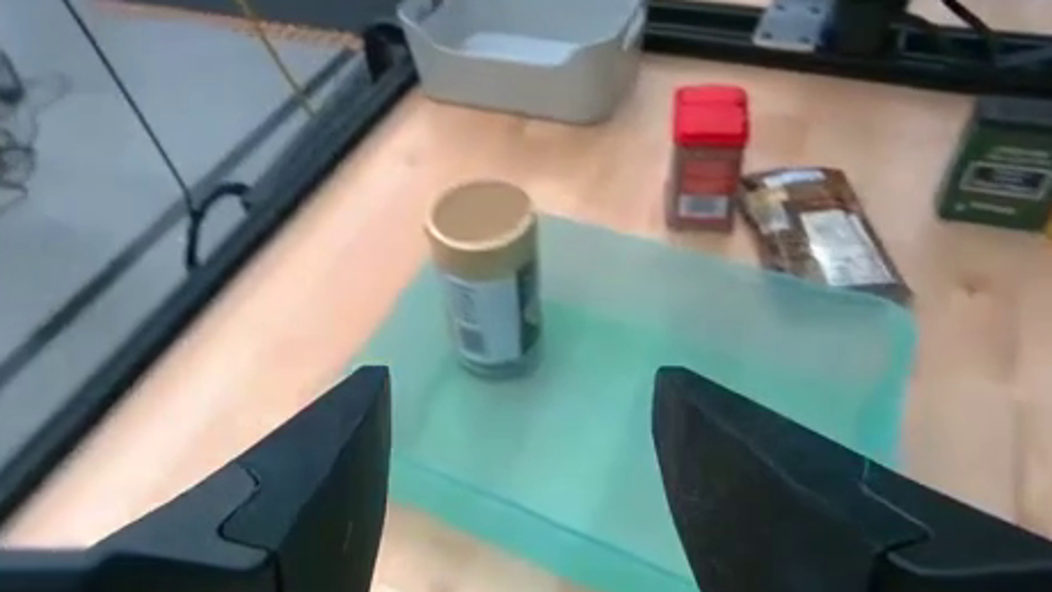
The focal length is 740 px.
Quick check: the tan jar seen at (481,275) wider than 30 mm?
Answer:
Yes
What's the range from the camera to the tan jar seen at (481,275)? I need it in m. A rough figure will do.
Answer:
About 0.39 m
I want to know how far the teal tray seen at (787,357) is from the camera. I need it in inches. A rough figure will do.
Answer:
About 17 in
